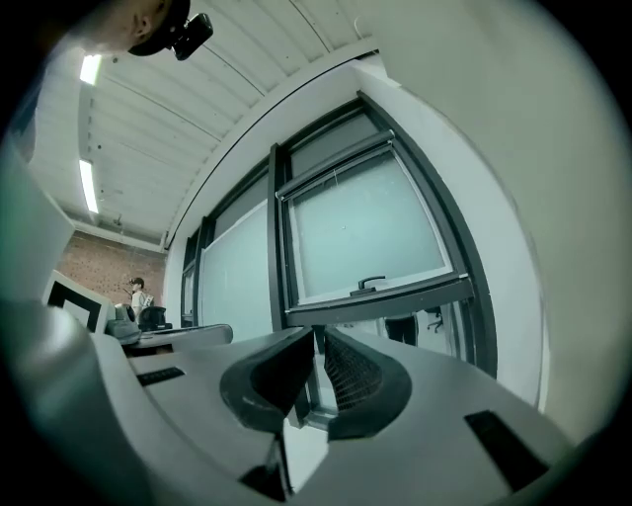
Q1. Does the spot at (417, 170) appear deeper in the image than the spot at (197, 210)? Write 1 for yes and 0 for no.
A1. 0

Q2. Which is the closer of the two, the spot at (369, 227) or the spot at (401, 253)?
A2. The spot at (401, 253)

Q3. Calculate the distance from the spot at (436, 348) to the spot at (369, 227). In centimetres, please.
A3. 63.2 cm

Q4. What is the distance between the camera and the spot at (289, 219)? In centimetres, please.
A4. 98.1 cm

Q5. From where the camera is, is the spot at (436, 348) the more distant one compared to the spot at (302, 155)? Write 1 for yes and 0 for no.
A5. 0

